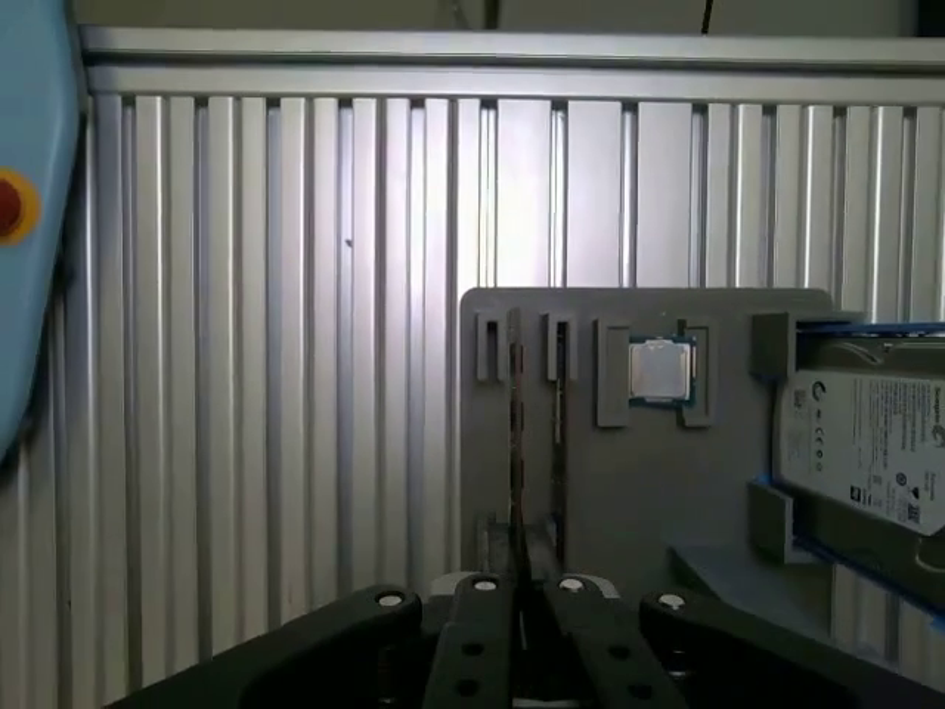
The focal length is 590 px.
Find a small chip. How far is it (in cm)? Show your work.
Pixel: (660, 361)
Opposite edges: (661, 338), (661, 403)
Apparent size = 403 - 338 = 65 px
True size ≈ 3.5 cm
Distance = focal length · true size / apparent size = 590 · 3.5 / 65 = 31.8 cm
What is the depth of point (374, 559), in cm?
32.6
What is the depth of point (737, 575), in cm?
28.5
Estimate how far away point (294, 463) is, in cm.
32.5
